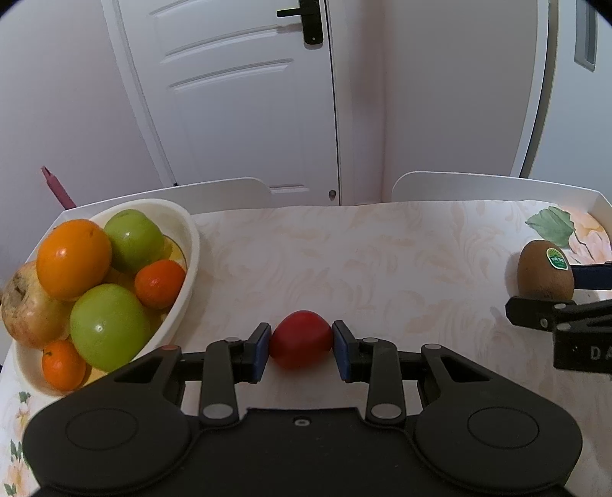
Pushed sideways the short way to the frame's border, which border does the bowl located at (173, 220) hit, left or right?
left

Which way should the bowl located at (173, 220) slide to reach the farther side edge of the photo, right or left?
right

